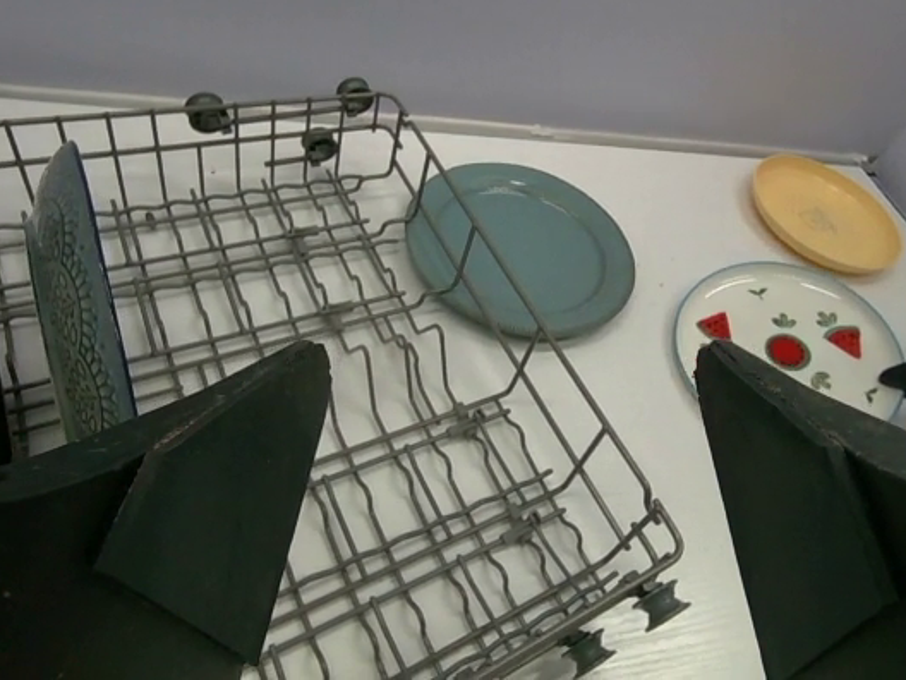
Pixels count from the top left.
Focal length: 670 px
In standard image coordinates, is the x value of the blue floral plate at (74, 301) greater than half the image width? no
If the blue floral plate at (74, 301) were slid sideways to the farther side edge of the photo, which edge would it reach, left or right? right
